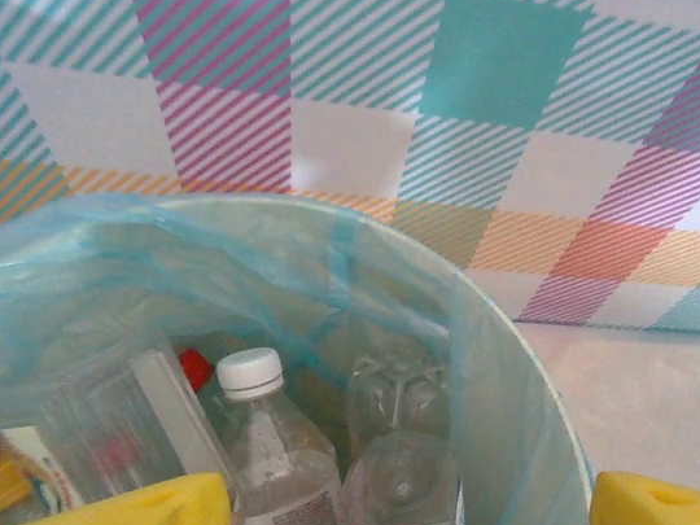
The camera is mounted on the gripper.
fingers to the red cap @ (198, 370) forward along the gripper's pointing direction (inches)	7
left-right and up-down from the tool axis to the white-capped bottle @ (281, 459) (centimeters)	6 to the left, then 11 down
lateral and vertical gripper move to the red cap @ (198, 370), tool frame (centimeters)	12 to the left, then 9 down
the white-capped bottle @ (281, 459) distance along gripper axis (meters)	0.13
